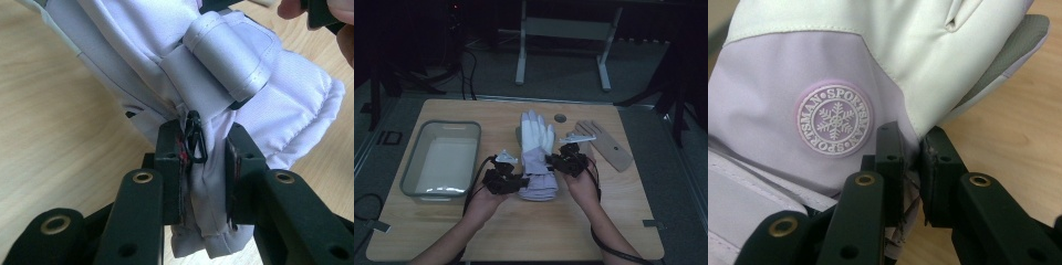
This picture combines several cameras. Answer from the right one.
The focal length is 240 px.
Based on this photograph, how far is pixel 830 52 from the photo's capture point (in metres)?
0.09

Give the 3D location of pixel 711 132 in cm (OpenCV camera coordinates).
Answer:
(-6.5, 0.0, 9.0)

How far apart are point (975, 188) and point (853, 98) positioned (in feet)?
0.17

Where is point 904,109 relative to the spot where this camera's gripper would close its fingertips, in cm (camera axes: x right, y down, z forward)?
(-0.1, -1.5, -1.8)

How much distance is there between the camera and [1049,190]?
181mm

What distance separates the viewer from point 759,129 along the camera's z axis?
0.293 ft

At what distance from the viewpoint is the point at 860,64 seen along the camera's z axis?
8.8 centimetres

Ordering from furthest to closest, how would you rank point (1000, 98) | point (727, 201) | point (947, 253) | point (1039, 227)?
point (1000, 98) > point (947, 253) > point (727, 201) > point (1039, 227)

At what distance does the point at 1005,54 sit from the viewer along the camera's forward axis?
0.11 meters

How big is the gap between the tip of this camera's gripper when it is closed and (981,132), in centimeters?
12.9

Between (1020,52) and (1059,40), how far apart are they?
199 mm

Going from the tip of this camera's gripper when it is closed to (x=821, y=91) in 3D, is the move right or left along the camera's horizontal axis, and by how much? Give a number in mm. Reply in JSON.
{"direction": "left", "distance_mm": 32}

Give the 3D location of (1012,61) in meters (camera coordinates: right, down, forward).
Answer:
(0.057, -0.032, 0.107)

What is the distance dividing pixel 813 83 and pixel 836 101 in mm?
10

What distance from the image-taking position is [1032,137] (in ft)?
0.67

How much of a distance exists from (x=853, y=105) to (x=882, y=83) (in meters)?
0.01

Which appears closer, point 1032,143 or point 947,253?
point 947,253

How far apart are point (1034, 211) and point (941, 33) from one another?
0.515 ft

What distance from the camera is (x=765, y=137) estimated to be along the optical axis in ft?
0.29

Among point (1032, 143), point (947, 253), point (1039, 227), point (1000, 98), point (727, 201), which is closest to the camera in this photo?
point (1039, 227)

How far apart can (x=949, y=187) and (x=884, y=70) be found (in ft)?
0.16

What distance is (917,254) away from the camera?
17.6cm

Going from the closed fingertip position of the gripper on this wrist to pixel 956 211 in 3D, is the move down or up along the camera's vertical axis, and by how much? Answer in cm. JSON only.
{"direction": "down", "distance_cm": 1.9}

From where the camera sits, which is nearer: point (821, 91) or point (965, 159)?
point (821, 91)

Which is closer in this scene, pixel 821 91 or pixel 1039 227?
pixel 1039 227

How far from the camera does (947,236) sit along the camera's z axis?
17.8cm

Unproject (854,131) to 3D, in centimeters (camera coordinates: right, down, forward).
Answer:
(-1.2, -0.1, 9.1)
